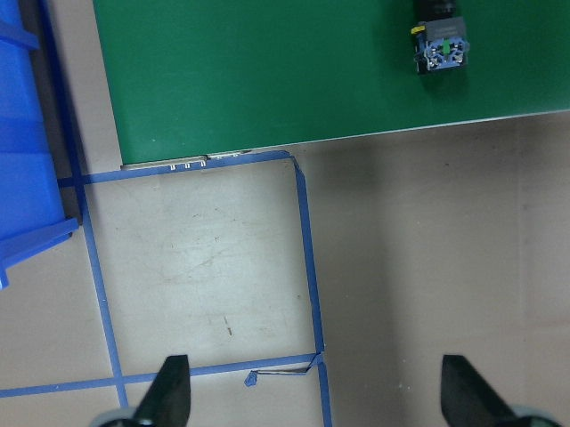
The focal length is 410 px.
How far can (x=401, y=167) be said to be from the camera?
451 mm

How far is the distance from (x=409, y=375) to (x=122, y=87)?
17.36 inches

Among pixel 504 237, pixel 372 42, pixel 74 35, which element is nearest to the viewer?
pixel 372 42

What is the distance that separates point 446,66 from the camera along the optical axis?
1.155 ft

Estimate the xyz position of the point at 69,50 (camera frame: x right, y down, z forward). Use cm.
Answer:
(-22.4, -17.1, 42.5)

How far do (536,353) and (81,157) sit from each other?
1.864 feet

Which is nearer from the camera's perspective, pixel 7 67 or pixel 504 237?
pixel 7 67

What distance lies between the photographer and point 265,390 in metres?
0.493

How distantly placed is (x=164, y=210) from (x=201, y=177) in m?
0.056

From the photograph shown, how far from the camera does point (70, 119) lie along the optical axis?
437 millimetres

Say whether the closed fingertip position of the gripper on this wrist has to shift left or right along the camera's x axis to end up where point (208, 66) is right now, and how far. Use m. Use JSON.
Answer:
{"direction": "left", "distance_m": 0.082}

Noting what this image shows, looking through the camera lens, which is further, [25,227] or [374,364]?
[374,364]

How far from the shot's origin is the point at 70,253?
46.1 cm

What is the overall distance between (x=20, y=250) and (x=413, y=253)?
389 mm

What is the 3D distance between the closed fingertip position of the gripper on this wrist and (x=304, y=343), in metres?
0.337

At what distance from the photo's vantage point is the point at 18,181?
1.238 ft

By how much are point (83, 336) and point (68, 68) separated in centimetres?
29.9

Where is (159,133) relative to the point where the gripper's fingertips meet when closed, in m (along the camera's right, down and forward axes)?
(-0.128, -0.131, 0.213)

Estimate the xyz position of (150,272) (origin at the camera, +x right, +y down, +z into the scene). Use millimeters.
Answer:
(-154, 65, 467)

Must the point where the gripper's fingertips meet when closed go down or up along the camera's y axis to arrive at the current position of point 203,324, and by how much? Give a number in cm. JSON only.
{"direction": "down", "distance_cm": 6.9}

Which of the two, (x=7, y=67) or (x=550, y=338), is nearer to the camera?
(x=7, y=67)

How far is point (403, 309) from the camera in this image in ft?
1.571

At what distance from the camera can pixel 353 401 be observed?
49.7 centimetres

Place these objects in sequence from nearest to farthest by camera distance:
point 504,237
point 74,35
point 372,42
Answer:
point 372,42 → point 74,35 → point 504,237

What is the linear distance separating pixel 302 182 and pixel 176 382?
0.339 m

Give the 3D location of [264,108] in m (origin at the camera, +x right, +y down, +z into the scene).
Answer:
(-0.020, -0.096, 0.371)

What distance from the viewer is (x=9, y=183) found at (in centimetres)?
36.4
